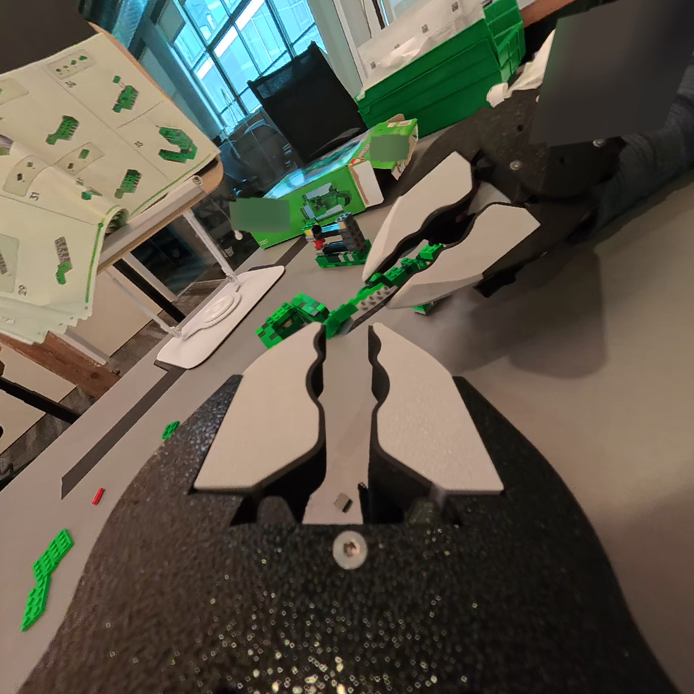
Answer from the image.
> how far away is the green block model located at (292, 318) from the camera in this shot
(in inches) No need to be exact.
~13 inches
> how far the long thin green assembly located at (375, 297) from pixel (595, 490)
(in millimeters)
~136 millimeters
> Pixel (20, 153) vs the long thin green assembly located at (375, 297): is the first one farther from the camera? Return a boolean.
true
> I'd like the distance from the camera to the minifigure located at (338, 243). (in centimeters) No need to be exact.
~39 centimeters
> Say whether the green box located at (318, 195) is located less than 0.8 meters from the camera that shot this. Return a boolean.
true
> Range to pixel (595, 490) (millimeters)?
~127 millimeters
